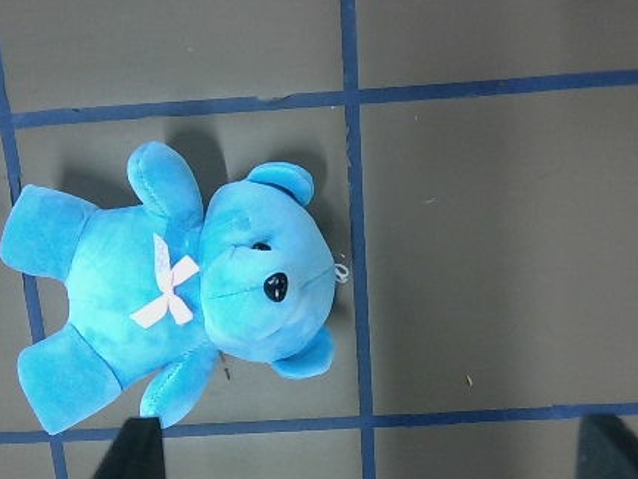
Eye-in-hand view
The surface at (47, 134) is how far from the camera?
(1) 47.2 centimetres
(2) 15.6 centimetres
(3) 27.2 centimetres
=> 1
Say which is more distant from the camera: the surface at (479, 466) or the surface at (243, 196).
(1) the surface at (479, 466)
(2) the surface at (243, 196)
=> 1
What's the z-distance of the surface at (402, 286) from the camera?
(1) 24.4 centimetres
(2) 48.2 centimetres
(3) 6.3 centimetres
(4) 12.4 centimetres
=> 2
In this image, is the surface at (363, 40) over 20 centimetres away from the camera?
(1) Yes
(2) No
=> 1
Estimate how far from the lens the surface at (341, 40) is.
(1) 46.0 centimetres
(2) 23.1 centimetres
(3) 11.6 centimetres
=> 1
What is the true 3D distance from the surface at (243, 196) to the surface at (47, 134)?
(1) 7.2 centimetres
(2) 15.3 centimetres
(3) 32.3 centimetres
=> 2
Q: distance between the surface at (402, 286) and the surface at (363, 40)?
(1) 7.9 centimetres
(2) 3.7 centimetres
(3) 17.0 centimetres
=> 3
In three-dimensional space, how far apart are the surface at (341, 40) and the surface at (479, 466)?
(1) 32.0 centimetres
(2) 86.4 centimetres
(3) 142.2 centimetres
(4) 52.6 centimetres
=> 1
